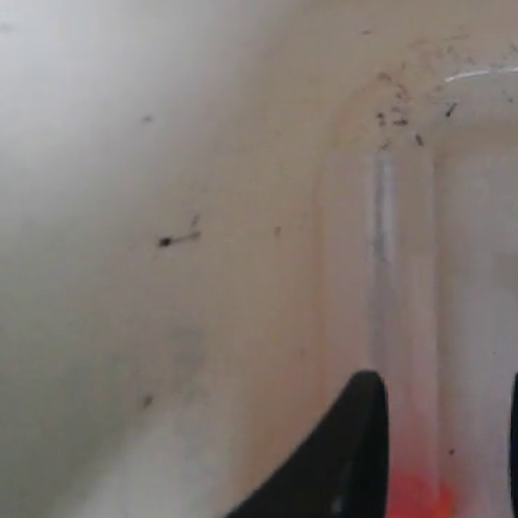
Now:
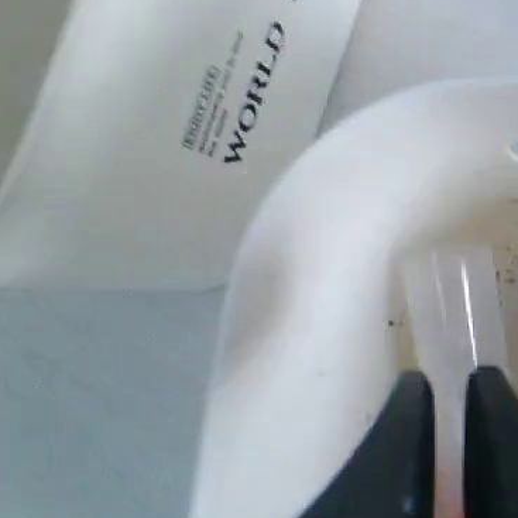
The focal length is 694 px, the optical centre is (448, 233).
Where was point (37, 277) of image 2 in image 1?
out of view
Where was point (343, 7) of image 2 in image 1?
out of view
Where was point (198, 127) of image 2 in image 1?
out of view
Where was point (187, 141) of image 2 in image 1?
out of view
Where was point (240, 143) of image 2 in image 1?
out of view
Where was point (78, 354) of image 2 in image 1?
out of view
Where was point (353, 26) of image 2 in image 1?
out of view
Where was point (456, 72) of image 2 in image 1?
out of view
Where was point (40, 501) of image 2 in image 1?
out of view
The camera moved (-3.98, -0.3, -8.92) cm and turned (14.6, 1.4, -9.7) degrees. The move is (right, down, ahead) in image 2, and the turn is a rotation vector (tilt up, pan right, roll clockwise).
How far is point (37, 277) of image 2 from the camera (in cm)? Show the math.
In image 1: out of view, so can't triangulate
Estimated depth ≈ 21.0 cm
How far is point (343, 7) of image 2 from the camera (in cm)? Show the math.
In image 1: out of view, so can't triangulate
Estimated depth ≈ 30.0 cm
